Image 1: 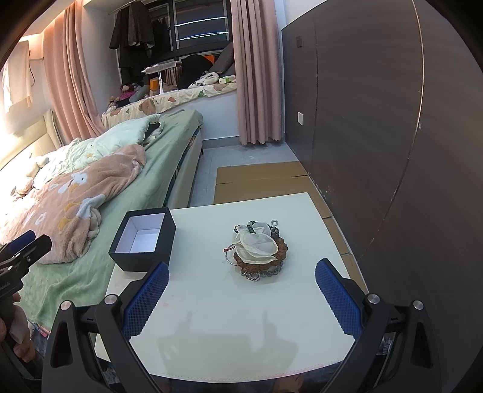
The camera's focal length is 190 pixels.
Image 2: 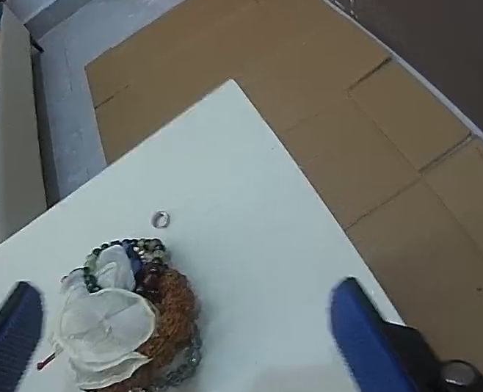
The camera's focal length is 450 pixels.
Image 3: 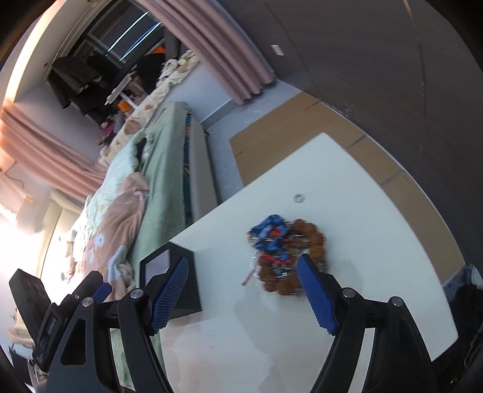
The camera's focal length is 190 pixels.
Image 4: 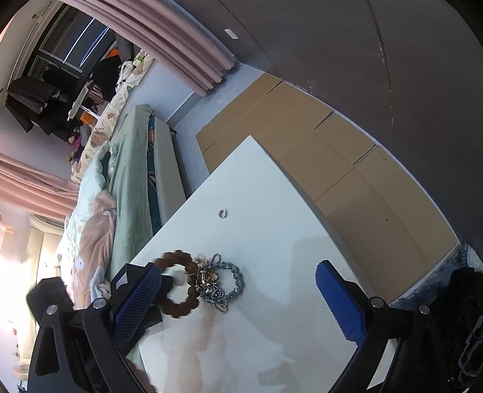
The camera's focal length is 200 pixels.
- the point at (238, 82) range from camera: 132.8 centimetres
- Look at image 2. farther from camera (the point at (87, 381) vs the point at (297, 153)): The point at (297, 153)
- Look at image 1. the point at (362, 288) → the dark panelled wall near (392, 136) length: 62.5 centimetres
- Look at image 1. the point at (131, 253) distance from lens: 26.9 centimetres
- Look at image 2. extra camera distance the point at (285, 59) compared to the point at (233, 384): 77.5 centimetres
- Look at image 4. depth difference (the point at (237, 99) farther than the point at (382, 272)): 78.8 centimetres
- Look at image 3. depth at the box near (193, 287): 28.1 centimetres
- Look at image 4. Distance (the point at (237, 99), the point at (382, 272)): 126.7 centimetres
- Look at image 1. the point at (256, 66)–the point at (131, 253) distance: 162.3 centimetres
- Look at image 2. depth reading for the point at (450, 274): 64.4 centimetres
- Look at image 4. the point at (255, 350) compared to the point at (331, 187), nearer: The point at (255, 350)
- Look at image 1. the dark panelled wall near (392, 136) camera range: 43.6 centimetres
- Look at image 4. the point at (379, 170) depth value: 55.3 centimetres
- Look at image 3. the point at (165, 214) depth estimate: 54.5 centimetres
